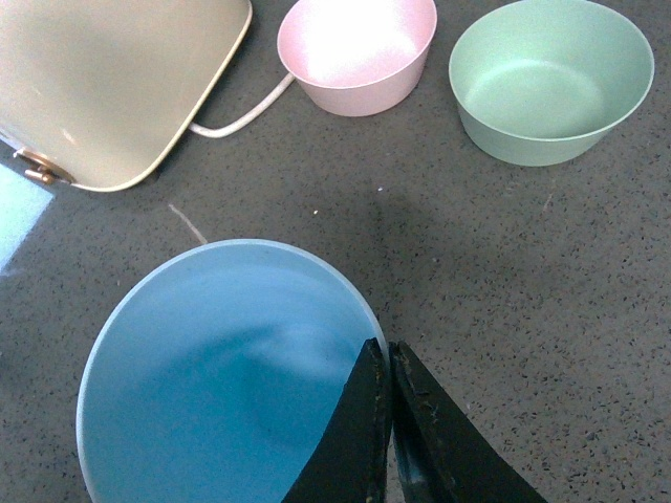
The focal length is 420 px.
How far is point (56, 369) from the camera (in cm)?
30.0
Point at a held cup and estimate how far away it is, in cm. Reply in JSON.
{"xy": [210, 378], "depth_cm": 14.7}
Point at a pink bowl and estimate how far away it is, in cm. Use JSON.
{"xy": [356, 47], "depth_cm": 34.2}
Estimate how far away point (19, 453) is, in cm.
28.3
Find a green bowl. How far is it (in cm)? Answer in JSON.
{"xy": [550, 80], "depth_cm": 29.8}
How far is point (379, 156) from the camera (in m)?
0.31
